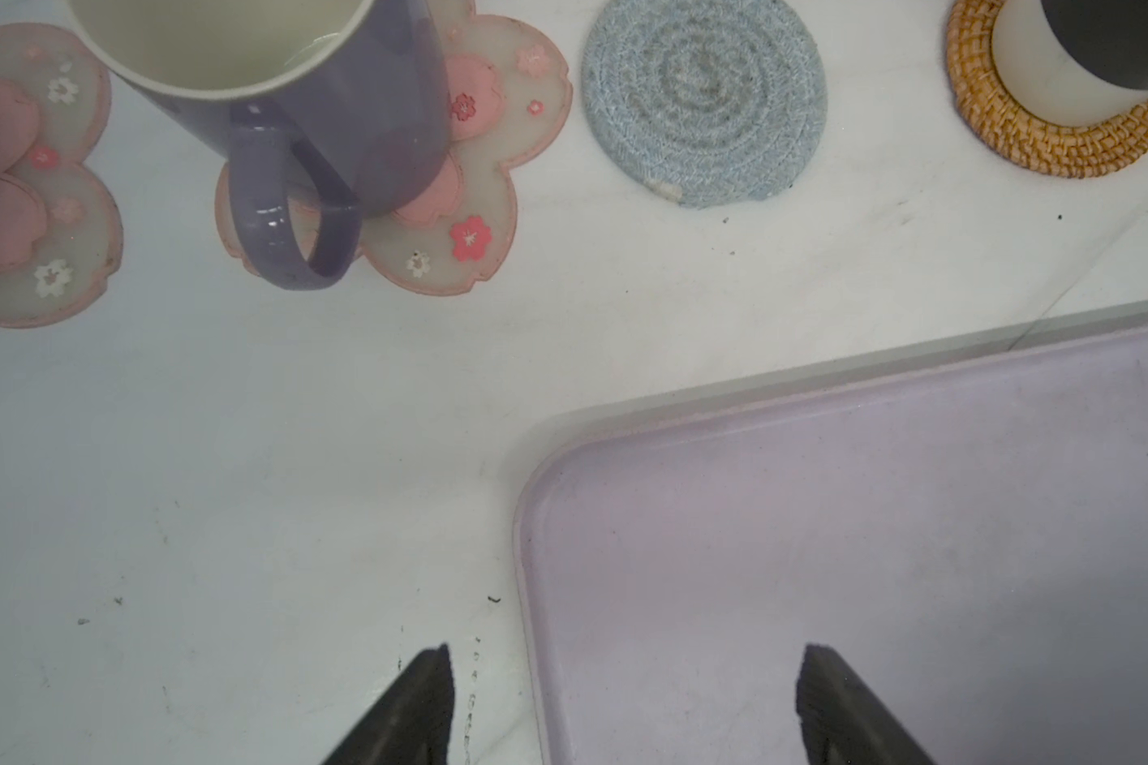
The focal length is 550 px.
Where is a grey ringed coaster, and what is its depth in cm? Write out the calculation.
Position in the image: (704, 84)
Endpoints: (580, 100), (824, 69)
Size in pixels = √((824 − 580)² + (100 − 69)²) = 246 px
Real size ≈ 10.8 cm
Distance from the camera = focal length × real size ÷ size in pixels = 550 × 10.8 ÷ 246 = 24.1 cm
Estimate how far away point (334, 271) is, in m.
0.179
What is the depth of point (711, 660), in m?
0.207
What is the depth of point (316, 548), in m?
0.207
